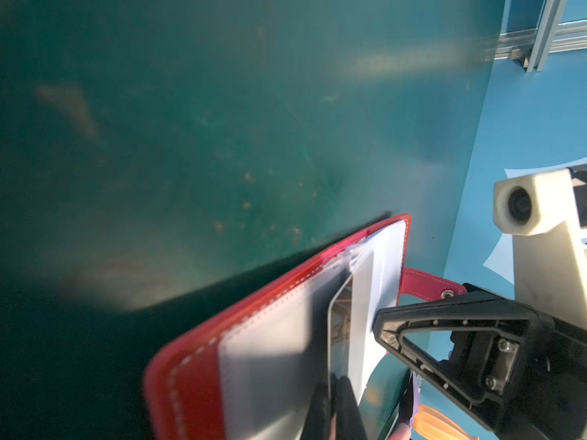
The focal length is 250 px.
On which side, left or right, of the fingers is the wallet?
left
